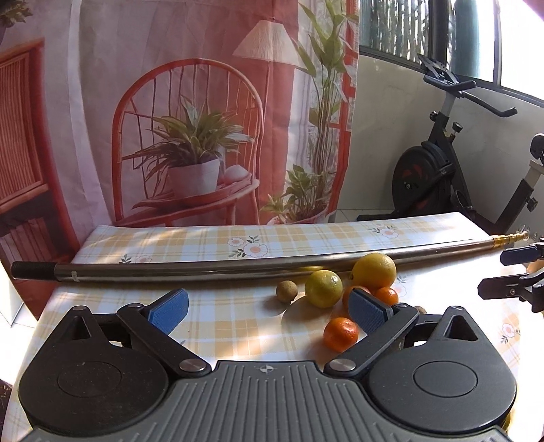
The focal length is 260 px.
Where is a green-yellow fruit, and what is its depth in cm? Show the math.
Pixel: (323, 284)
Edge pixels: (304, 289), (342, 289)
Span in pixels = 342 - 304 = 38 px
Actual span ≈ 4.6 cm
Distance from the camera = focal length × actual span / span in pixels = 260 × 4.6 / 38 = 31.5 cm
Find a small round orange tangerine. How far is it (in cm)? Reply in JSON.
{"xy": [340, 333], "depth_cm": 23.9}
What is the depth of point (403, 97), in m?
1.228
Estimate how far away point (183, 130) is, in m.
0.519
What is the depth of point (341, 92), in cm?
82.9
